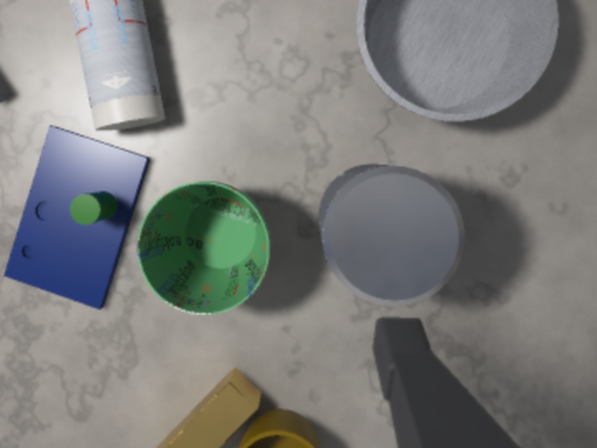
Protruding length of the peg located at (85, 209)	35 mm
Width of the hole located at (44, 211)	14 mm
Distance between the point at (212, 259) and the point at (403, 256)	160 mm
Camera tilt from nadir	6 deg
